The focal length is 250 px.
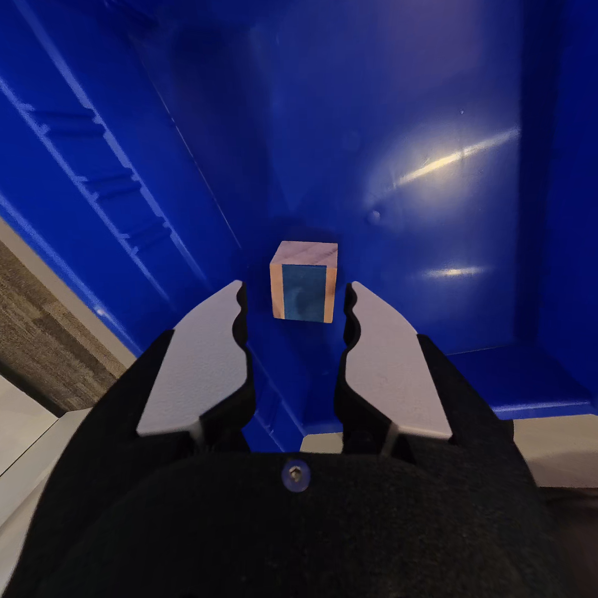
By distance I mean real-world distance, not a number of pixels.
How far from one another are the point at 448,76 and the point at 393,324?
0.404 ft

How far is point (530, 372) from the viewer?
17.4 cm

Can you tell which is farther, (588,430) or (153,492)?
(588,430)

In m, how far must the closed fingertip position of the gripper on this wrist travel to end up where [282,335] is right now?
0.081

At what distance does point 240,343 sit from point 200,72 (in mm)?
143

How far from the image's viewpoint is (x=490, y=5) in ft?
0.348

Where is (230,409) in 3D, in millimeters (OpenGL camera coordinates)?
(-18, -30, -68)

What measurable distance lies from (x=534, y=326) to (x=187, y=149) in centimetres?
26.4

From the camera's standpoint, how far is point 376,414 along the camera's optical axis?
0.065 meters

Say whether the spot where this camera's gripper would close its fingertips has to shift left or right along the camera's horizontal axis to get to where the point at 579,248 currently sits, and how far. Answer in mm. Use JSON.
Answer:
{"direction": "right", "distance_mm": 146}

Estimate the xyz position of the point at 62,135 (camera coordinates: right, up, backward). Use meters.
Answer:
(-0.087, 0.060, -0.092)

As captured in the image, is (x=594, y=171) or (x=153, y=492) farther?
(x=594, y=171)

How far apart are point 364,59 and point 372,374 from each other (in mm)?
145

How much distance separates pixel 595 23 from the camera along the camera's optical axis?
0.095 metres

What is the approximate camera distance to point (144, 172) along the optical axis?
0.392 ft

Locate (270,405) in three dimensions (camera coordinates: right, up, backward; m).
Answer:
(-0.021, -0.077, -0.179)

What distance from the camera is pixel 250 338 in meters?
0.173

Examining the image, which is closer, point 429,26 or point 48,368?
point 429,26

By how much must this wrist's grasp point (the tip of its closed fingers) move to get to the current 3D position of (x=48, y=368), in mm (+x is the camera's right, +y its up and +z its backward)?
(-1647, -465, -1504)

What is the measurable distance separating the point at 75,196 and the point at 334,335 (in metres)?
0.180

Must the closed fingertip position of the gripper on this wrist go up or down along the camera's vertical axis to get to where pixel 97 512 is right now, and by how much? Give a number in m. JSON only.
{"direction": "down", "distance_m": 0.048}

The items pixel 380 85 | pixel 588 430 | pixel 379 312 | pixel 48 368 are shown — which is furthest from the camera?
pixel 48 368

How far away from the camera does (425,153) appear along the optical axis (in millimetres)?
137

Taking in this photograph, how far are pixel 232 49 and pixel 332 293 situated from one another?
134 mm

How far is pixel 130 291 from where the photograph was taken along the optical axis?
10.4 cm

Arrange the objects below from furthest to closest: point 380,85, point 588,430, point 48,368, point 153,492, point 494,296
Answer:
point 48,368 > point 588,430 > point 494,296 > point 380,85 > point 153,492

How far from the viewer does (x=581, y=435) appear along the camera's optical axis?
0.239 meters
